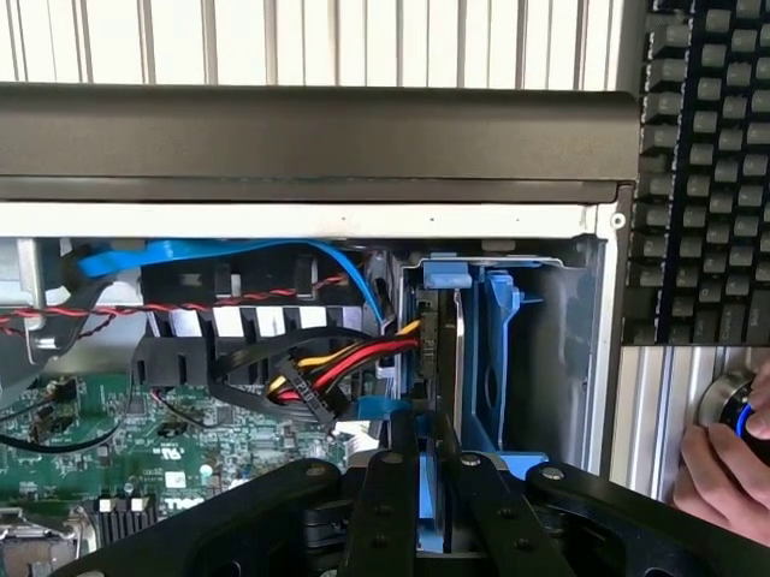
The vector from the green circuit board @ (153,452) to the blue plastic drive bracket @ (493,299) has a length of 10 inches.
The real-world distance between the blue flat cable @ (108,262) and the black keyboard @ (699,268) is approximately 13 inches.
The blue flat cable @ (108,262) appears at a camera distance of 7 inches.
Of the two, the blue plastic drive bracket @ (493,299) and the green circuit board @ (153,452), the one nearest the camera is the blue plastic drive bracket.
